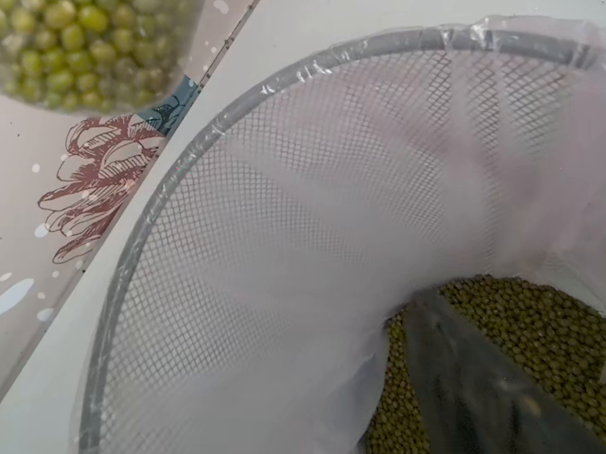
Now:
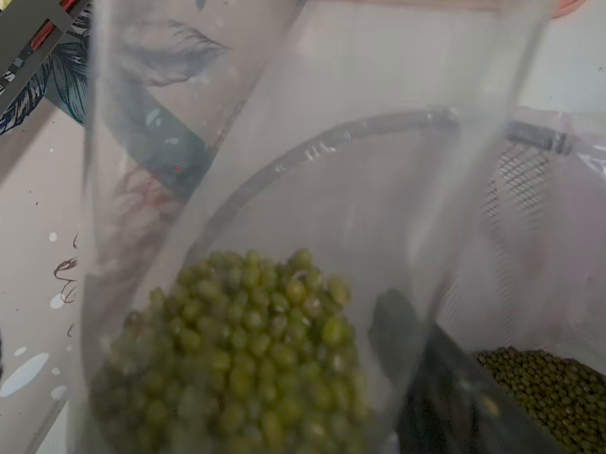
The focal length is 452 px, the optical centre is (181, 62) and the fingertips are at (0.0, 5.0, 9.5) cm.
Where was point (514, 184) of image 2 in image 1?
[519, 106]
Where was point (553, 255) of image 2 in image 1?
[551, 180]
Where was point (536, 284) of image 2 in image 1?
[527, 211]
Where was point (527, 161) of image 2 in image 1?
[539, 78]
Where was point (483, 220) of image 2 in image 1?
[478, 146]
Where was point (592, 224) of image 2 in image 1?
[605, 144]
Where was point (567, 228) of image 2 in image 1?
[574, 150]
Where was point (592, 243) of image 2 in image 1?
[601, 165]
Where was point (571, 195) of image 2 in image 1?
[586, 113]
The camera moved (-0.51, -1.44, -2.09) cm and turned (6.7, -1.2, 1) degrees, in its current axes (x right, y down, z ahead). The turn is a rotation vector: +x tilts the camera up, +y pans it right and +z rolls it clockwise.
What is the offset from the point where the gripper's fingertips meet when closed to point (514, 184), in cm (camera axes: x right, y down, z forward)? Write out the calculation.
Match in image 1: (519, 106)
Lens distortion: small, but non-square pixels can throw off triangulation
Depth by eye ≈ 18.5 cm
Right of the camera ≈ 13.7 cm
Down from the camera ≈ 4.7 cm
From the fingertips = (right, down, depth) - fingertips = (13.7, 4.7, 18.5) - (0.0, 5.0, 9.5) = (13.7, -0.3, 9.0) cm
Would the fingertips close on that exact spot? no
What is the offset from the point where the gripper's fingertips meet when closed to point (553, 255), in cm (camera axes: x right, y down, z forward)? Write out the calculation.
Match in image 1: (551, 180)
Lens distortion: small
Without the rotation = (551, 180) rotated by (-6.7, 1.2, -1) degrees = (584, 234)
Disparity in x = 584 - 553 = 31 px
Pixels from centre = 584 - 181 = 403 px
Depth = (focal length · move right - pixels from centre · move ahead) / disparity = (452 · (-0.51) - 403 · (-2.09)) / 31 = (-230.52 - (-842.27)) / 31 = 611.75 / 31 = 19.7 cm
Right of the camera ≈ 16.3 cm
Down from the camera ≈ 7.9 cm
From the fingertips = (right, down, depth) - fingertips = (16.3, 7.9, 19.7) - (0.0, 5.0, 9.5) = (16.3, 2.9, 10.2) cm
Would the fingertips close on that exact spot? no
